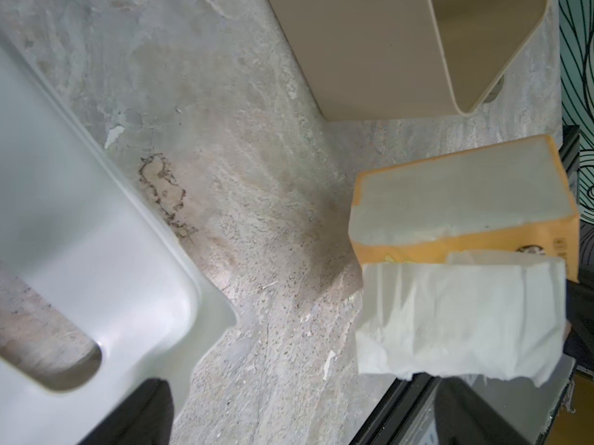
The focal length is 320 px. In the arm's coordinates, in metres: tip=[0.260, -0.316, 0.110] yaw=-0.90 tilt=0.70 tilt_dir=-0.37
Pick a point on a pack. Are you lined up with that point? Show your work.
Pack: pixel (460, 198)
Going straight down, the gripper lands at: (196, 292)
Gap right in the image ≈ 0.100 m
Gap up in the image ≈ 0.048 m
Image right, in the arm's axes = (cos(yaw), sin(yaw)) = (cos(-0.90), sin(-0.90)) = (0.622, -0.783)
Image up, in the arm's axes = (-sin(yaw), cos(yaw)) = (0.783, 0.622)
Move = gap right · image right + gap up · image up = 0.100 · (0.622, -0.783) + 0.048 · (0.783, 0.622) = (0.100, -0.048) m
New position = tip + move = (0.260, -0.316) + (0.100, -0.048) = (0.360, -0.364) m
Length of the move = √(0.100² + (-0.048)²) = 0.111 m
Lined up (within 0.02 m)? 0.111 ≥ 0.02, so no
